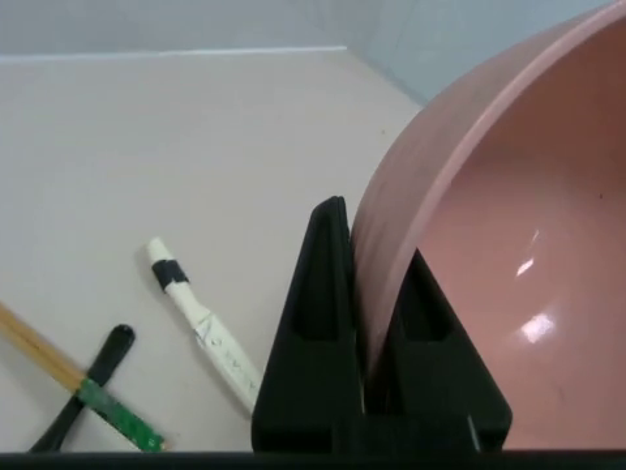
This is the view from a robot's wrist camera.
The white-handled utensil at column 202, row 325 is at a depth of 0.357m.
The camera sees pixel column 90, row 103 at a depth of 0.560m.
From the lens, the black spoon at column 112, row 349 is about 0.324m away.
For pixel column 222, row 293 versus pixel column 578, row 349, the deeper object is pixel column 222, row 293.
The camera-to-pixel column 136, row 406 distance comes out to 0.305m.
